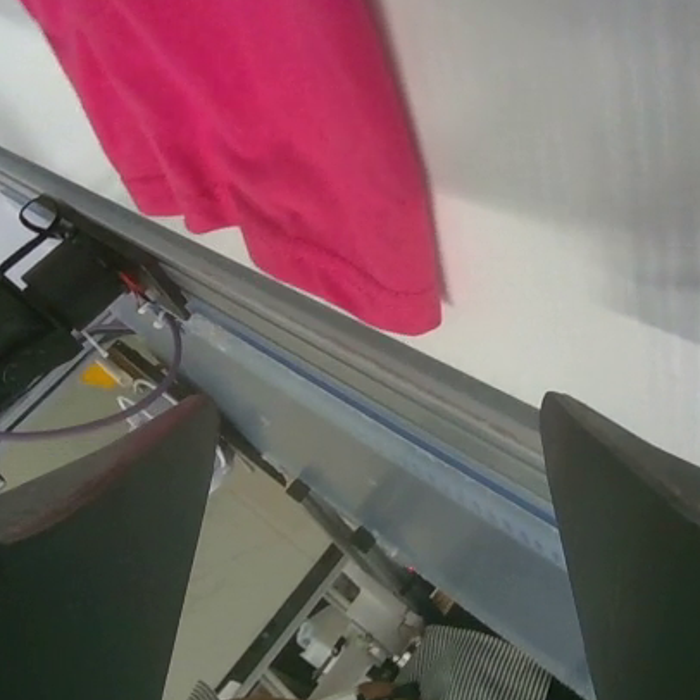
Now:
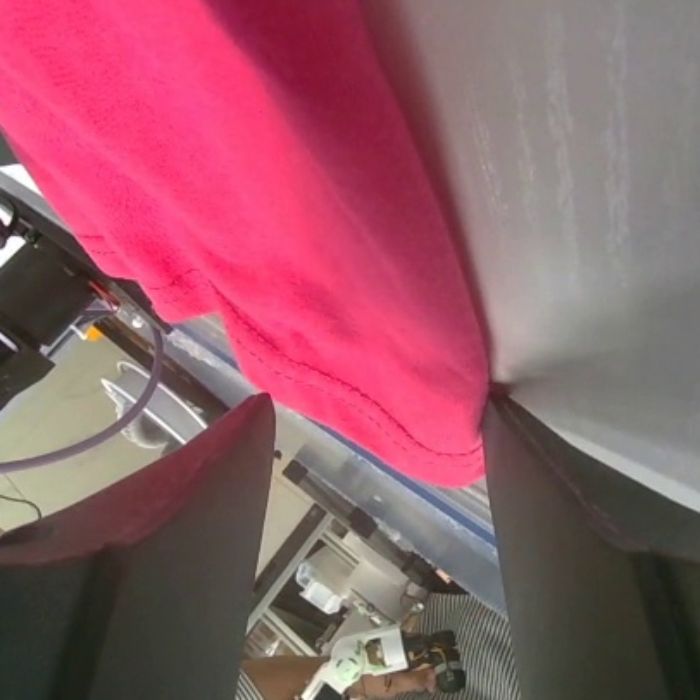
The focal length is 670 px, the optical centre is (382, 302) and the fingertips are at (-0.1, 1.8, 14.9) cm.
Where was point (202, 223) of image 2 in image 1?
[227, 122]
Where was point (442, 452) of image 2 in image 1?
[399, 291]
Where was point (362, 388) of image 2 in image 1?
[341, 252]
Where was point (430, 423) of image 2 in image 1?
[388, 261]
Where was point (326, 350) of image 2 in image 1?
[315, 223]
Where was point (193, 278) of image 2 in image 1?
[218, 192]
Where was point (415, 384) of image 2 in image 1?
[377, 229]
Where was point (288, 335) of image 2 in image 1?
[287, 215]
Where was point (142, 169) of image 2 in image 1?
[185, 71]
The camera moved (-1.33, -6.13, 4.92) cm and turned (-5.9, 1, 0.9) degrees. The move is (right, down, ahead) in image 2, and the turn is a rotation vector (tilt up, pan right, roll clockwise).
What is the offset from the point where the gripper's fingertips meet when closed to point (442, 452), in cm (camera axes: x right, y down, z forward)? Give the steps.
Same point in image 1: (399, 291)
Lens distortion: small
With the camera's turn undone = (399, 291) rotated by (5.9, -1, -0.9) degrees = (387, 221)
Shift in y = 221 - 452 = -231 px
Pixels from centre = 221 - 302 = -81 px
Depth = (focal length * move down - pixels from centre * move ahead) / shift = (670 * (-6.13) - (-81) * 4.92) / (-231) = (-4107.1 - (-398.52)) / (-231) = -3708.58 / (-231) = 16.1 cm
Right of the camera = (x - centre x) * depth / focal length = (442 - 382) * 16.1 / 670 = 1.4 cm
Down from the camera = (y - centre y) * depth / focal length = (452 - 302) * 16.1 / 670 = 3.6 cm
Offset = (right, down, depth) - fingertips = (1.4, 3.6, 16.1) - (-0.1, 1.8, 14.9) = (1.5, 1.8, 1.2) cm
Would the fingertips close on that exact spot? no
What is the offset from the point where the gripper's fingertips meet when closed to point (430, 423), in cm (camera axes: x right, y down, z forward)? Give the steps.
Same point in image 1: (388, 261)
Lens distortion: small
With the camera's turn undone = (388, 261) rotated by (5.9, -1, -0.9) degrees = (375, 191)
Shift in y = 191 - 423 = -232 px
Pixels from centre = 191 - 302 = -111 px
Depth = (focal length * move down - pixels from centre * move ahead) / shift = (670 * (-6.13) - (-111) * 4.92) / (-232) = (-4107.1 - (-546.12)) / (-232) = -3560.98 / (-232) = 15.3 cm
Right of the camera = (x - centre x) * depth / focal length = (430 - 382) * 15.3 / 670 = 1.1 cm
Down from the camera = (y - centre y) * depth / focal length = (423 - 302) * 15.3 / 670 = 2.8 cm
Offset = (right, down, depth) - fingertips = (1.1, 2.8, 15.3) - (-0.1, 1.8, 14.9) = (1.2, 1.0, 0.4) cm
Would the fingertips close on that exact spot? yes
